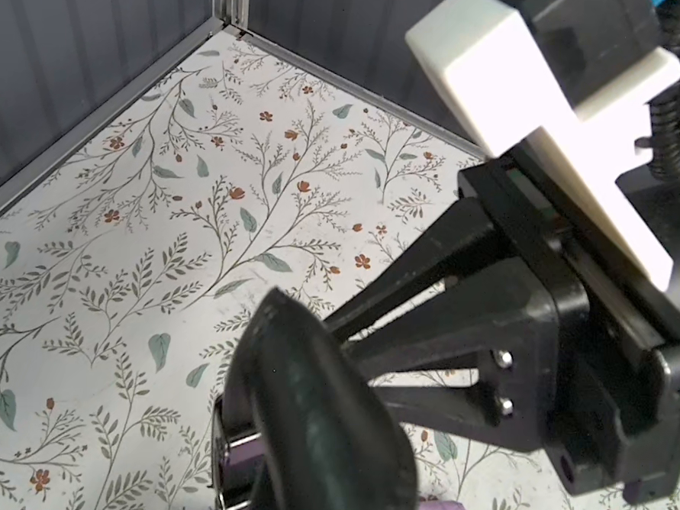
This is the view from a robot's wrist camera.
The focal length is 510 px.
(1) What depth would a depth sensor at the camera report for pixel x=259, y=22 (cm)? Roughly is fine.
Solution: ~73 cm
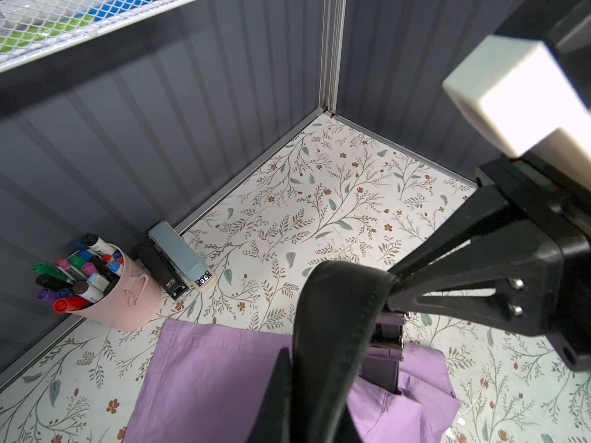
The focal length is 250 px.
(2) What depth would a depth sensor at the camera report for pixel x=108, y=359 (cm)? Roughly is fine.
Solution: ~40 cm
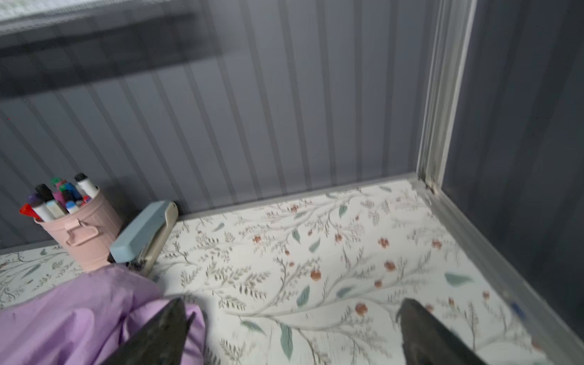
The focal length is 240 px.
(3) What depth would a depth sensor at the camera report for pixel x=232, y=266 (cm)? Roughly is fine.
Solution: ~39 cm
